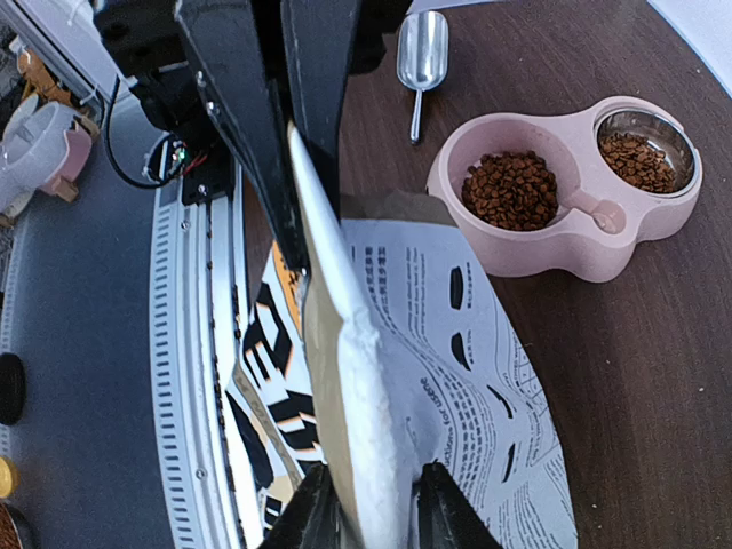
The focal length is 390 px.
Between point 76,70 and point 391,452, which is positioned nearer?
point 391,452

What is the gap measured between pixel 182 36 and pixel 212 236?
36.0 cm

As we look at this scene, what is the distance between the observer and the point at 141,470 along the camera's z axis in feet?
1.071

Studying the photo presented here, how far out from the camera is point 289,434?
144mm

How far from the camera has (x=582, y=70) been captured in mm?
407

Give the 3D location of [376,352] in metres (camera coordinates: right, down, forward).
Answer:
(0.001, 0.015, 0.072)

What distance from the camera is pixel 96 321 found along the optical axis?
0.398 meters

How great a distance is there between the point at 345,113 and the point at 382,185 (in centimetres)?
11.7

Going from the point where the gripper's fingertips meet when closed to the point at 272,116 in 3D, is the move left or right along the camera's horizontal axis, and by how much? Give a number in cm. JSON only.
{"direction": "left", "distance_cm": 2.5}

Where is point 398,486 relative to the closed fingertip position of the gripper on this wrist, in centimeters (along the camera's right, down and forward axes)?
(0.3, -1.4, -2.7)

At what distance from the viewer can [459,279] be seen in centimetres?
16.3

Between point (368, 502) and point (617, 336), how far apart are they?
325 mm

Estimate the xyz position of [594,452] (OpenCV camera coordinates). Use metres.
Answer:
(0.192, 0.155, 0.271)

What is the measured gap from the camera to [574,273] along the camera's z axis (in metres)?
0.326

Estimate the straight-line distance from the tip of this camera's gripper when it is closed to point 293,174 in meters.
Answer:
0.081

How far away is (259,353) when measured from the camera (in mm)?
145

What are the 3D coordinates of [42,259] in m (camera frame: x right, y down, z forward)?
(-0.516, -0.020, 0.457)

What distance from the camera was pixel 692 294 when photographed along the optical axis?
295 millimetres

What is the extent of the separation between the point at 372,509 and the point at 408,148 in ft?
1.265

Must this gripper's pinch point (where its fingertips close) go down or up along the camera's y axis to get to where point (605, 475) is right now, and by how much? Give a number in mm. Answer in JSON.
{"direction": "down", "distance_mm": 121}

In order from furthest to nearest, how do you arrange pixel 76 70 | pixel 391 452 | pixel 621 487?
pixel 76 70 > pixel 621 487 > pixel 391 452

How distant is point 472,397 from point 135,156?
559 mm

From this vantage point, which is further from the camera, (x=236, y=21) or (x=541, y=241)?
(x=541, y=241)

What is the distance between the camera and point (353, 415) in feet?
0.225

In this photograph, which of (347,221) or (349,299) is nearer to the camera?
(349,299)

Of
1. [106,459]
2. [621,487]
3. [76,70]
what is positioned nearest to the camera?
[621,487]
